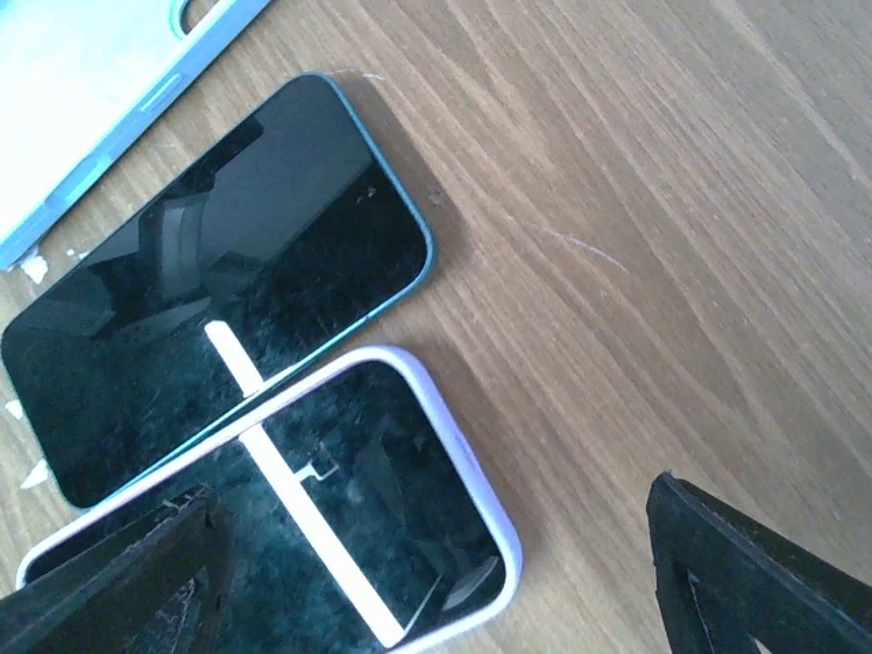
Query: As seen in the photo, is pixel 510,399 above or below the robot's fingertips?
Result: above
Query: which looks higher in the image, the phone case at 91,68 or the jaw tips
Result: the phone case at 91,68
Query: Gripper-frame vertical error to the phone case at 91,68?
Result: up by 7.2 centimetres
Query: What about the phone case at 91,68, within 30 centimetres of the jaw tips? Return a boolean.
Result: true
